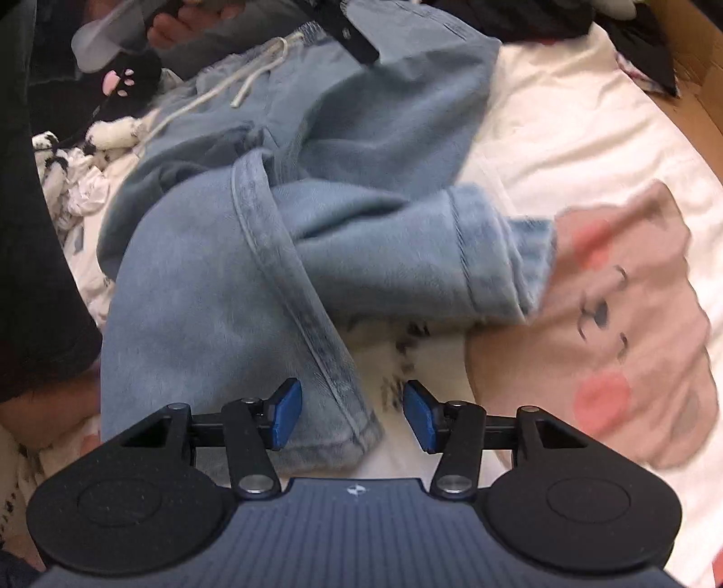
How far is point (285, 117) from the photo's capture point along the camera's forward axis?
321 millimetres

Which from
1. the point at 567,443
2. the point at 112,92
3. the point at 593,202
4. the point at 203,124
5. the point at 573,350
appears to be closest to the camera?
the point at 567,443

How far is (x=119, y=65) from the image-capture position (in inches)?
16.44

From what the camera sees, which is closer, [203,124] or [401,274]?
[401,274]

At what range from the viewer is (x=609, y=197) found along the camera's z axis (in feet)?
0.611

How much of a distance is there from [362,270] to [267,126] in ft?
0.882

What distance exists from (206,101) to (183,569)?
0.530 meters

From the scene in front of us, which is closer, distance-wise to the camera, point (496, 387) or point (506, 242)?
point (506, 242)

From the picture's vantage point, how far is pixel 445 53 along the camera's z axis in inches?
9.59

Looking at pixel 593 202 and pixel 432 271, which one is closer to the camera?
pixel 432 271

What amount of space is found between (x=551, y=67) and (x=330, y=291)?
35.3 centimetres

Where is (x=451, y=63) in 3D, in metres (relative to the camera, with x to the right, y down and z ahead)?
(0.088, -0.229, 0.247)

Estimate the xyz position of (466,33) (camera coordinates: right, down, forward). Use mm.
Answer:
(119, -300, 264)

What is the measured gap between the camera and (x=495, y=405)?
16.5 centimetres

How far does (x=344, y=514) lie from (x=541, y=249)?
14.4 centimetres

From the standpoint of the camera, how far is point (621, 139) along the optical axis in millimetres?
201

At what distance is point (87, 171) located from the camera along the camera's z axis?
16.84 inches

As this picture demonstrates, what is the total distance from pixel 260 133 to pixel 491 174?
0.761 ft

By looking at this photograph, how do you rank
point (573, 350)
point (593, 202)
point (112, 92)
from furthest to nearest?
point (112, 92)
point (593, 202)
point (573, 350)

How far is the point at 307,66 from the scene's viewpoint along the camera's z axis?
0.343 m

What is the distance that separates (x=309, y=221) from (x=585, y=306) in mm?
164

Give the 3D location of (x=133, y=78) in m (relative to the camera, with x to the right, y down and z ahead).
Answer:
(-0.458, -0.467, 0.452)

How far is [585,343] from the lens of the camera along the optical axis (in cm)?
16.0
